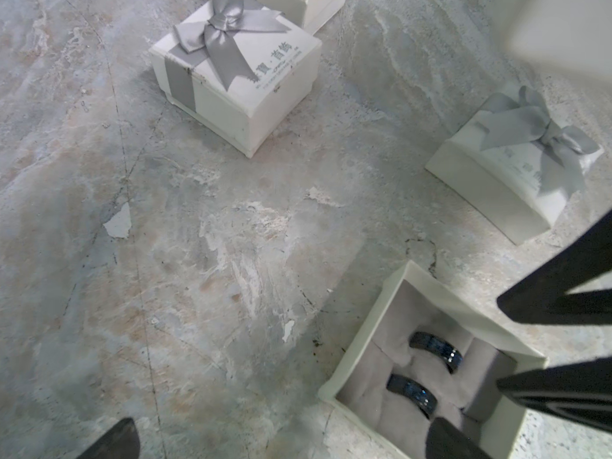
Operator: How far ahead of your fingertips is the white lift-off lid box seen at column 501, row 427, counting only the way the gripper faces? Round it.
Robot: approx. 3cm
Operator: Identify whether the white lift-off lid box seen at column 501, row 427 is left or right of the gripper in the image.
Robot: right
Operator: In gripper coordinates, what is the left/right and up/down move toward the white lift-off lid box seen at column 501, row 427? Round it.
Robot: right: 11cm / down: 4cm
